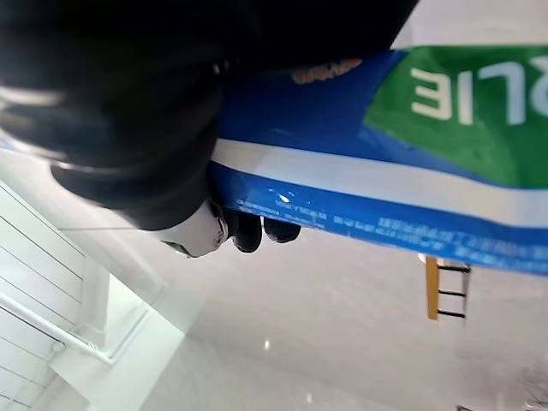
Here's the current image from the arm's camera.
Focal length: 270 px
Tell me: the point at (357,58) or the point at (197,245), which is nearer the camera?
The point at (357,58)

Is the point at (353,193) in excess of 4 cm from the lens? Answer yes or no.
Yes

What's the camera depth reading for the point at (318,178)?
7.1 cm

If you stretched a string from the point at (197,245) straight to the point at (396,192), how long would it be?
6.7 cm

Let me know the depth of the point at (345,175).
6.7 cm

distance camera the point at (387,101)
6.7 cm

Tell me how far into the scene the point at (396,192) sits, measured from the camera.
6.2 cm

